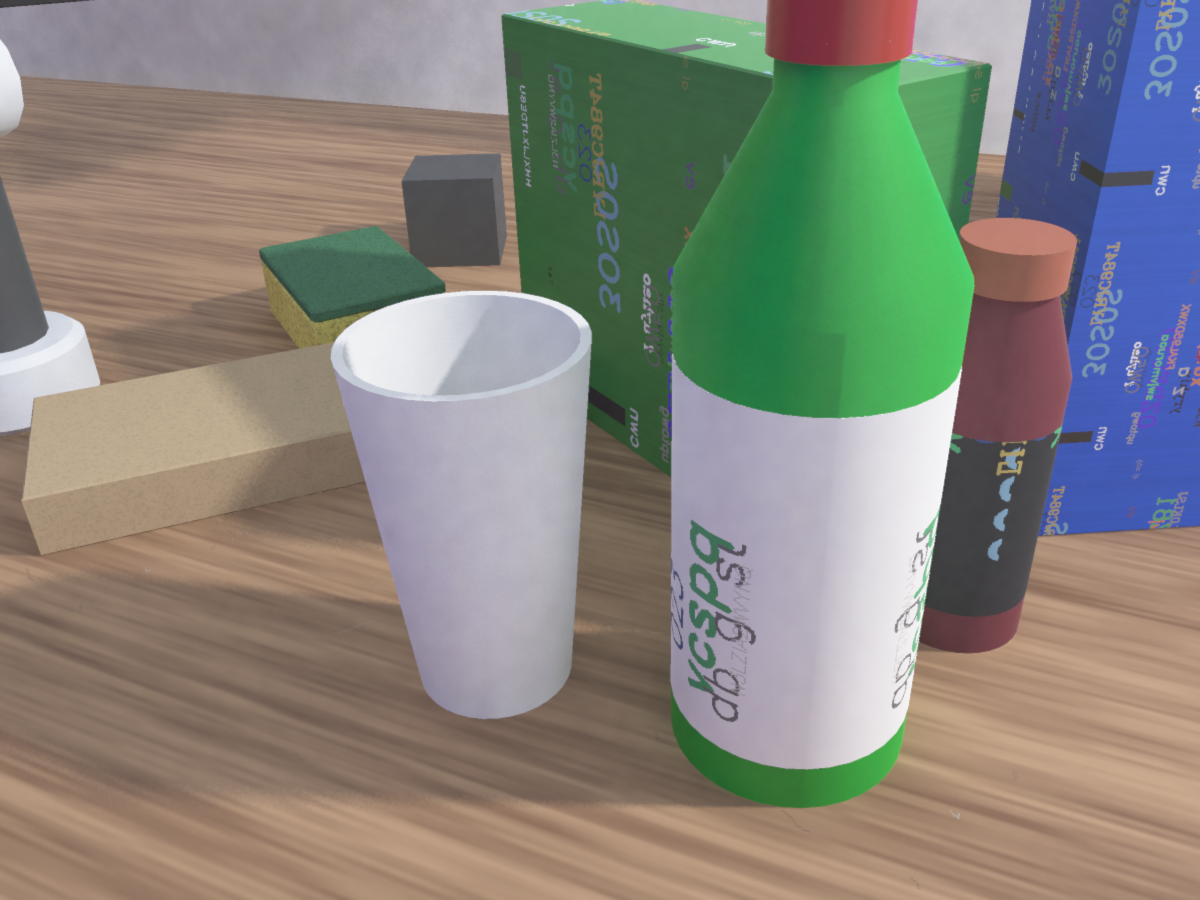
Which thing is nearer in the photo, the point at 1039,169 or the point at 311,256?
the point at 1039,169

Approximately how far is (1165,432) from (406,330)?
0.262 meters

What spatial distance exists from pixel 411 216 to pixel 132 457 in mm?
272

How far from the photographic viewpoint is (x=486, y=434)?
0.261 meters

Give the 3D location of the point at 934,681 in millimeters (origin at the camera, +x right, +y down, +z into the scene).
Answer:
(103, 71, 329)

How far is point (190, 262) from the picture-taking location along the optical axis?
66.9 cm

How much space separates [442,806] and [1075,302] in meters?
0.250

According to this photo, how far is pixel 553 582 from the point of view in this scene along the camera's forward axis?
30.2cm

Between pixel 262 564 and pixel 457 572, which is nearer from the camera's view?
pixel 457 572

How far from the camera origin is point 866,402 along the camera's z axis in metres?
0.226

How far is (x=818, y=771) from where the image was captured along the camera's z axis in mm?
282

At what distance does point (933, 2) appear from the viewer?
0.828 meters

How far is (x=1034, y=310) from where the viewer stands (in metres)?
0.288

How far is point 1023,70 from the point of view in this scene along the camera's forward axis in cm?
37.2

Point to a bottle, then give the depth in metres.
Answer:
[812,419], 0.228 metres

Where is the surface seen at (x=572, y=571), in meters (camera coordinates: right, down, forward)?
(-0.008, 0.035, 0.311)

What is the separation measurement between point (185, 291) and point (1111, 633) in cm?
51.9

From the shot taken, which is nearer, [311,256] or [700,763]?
[700,763]
